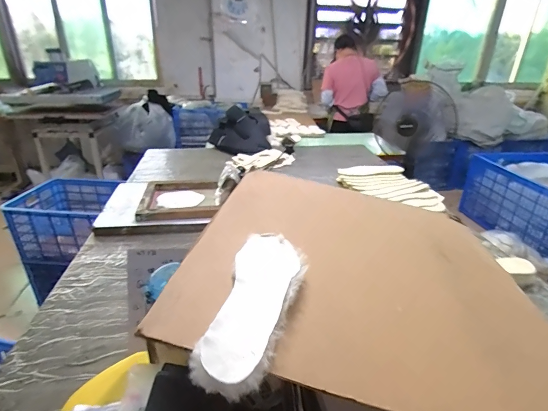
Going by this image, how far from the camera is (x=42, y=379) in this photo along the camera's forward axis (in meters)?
0.586

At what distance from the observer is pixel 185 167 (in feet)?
5.238

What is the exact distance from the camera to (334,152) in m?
1.780

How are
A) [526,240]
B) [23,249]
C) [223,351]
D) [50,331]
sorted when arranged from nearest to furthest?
[223,351] → [50,331] → [23,249] → [526,240]

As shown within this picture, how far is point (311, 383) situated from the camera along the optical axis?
0.324m

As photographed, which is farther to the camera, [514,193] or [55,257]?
[514,193]

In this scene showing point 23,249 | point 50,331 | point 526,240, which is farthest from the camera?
point 526,240

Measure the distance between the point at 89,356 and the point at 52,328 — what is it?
0.402 feet

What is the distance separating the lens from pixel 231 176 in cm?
113.8

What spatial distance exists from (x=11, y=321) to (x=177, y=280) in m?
1.844

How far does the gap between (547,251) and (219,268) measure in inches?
95.29

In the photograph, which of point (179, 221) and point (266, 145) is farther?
point (266, 145)

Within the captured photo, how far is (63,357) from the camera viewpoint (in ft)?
2.056

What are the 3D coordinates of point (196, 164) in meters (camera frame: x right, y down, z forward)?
(-0.385, -0.201, 1.627)

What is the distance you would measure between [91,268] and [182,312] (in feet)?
2.059

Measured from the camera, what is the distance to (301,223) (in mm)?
681

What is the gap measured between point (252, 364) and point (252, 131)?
5.020ft

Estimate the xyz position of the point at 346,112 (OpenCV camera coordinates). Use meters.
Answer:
(0.561, -0.721, 2.550)

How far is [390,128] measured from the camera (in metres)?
1.749

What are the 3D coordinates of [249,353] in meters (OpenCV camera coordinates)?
(-0.024, 0.141, 0.314)

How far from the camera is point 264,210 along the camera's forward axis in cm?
64.4

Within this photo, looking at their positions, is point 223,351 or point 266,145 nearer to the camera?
point 223,351

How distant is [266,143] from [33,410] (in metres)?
1.440
